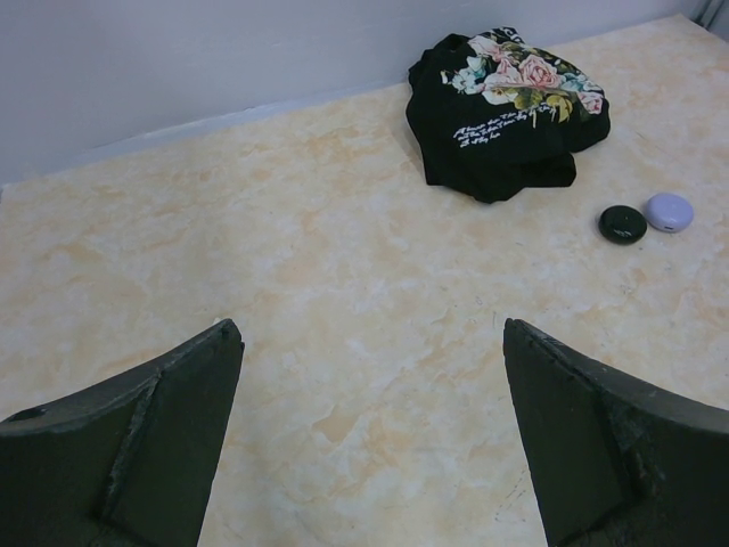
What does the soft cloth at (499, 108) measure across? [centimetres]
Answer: 24.7
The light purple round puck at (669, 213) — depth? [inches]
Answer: 19.2
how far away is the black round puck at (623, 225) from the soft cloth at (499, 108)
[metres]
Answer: 0.192
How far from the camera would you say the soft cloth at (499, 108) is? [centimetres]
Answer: 52.0
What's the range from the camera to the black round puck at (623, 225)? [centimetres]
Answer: 48.1
